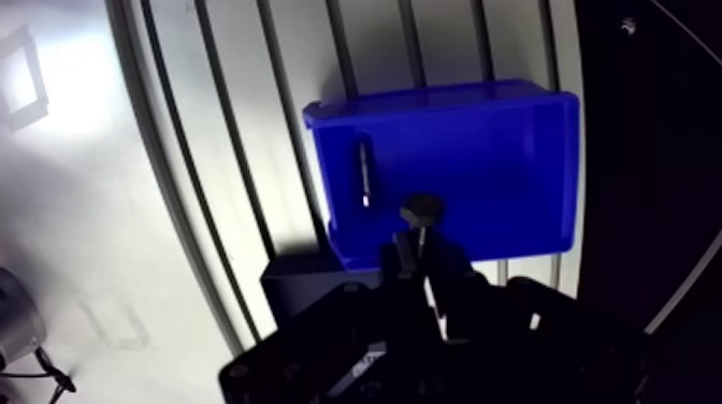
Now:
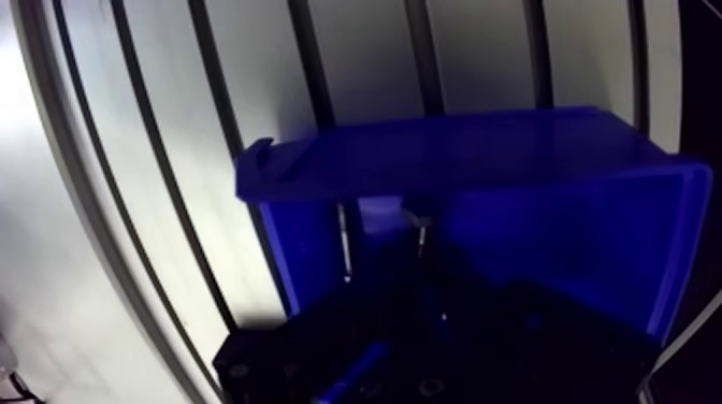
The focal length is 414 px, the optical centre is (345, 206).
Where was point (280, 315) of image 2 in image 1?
[313, 240]
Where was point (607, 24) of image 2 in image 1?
[528, 25]
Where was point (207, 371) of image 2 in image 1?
[243, 304]
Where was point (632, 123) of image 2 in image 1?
[547, 88]
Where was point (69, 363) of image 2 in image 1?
[108, 319]
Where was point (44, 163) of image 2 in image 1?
[124, 127]
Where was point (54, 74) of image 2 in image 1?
[137, 58]
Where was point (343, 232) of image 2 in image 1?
[363, 164]
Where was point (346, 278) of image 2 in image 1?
[365, 198]
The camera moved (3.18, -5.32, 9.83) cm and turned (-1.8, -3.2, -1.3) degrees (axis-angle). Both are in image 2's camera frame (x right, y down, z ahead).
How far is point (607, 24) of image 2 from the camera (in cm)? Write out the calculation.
Match in image 1: (528, 25)
Lens distortion: too large to triangulate
Depth ≈ 13.9 cm
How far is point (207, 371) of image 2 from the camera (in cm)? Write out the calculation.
Match in image 1: (243, 304)
Lens distortion: too large to triangulate
Depth ≈ 31.1 cm
